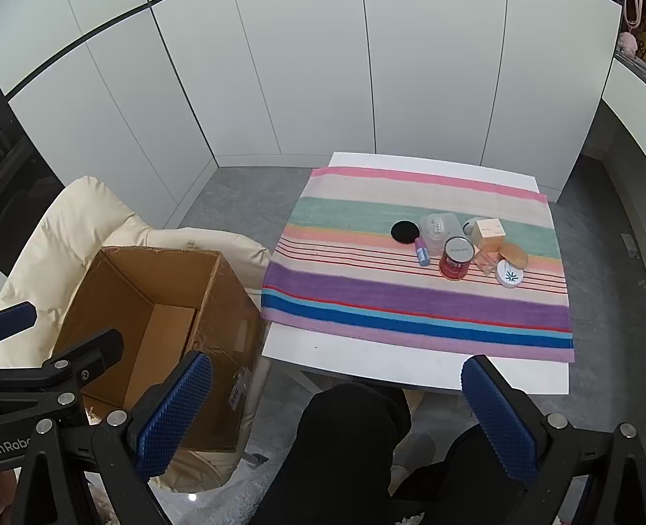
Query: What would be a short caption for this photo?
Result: Small items on a cloth-covered table
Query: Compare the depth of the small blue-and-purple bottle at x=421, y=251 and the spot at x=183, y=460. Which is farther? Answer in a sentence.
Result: Between the spot at x=183, y=460 and the small blue-and-purple bottle at x=421, y=251, the one that lies farther from the camera is the small blue-and-purple bottle at x=421, y=251.
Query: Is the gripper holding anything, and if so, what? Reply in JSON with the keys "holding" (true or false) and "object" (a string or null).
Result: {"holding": false, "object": null}
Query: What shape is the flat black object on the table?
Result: Round
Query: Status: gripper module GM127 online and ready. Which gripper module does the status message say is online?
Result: GM127
